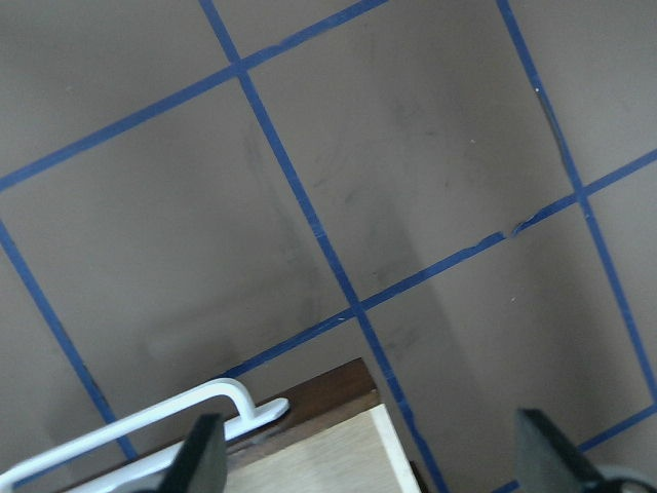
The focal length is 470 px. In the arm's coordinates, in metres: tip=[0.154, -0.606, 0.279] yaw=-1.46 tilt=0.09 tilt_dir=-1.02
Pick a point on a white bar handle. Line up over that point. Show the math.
White bar handle: pixel (252, 418)
Spot straight below the gripper: (321, 293)
Offset right in the picture ≈ -0.051 m
Offset up in the picture ≈ -0.054 m
Picture right, in the arm's axes = (cos(yaw), sin(yaw)) = (cos(-1.46), sin(-1.46)) = (0.111, -0.994)
Picture up, in the arm's axes = (-sin(yaw), cos(yaw)) = (0.994, 0.111)
Move = offset right × picture right + offset up × picture up = -0.051 × (0.111, -0.994) + (-0.054) × (0.994, 0.111) = (-0.059, 0.045) m
Goal = tip + move = (0.154, -0.606) + (-0.059, 0.045) = (0.095, -0.561) m
Distance to move = √((-0.059)² + 0.045²) = 0.074 m
Lined up already (within 0.02 m)? 0.074 ≥ 0.02, so no
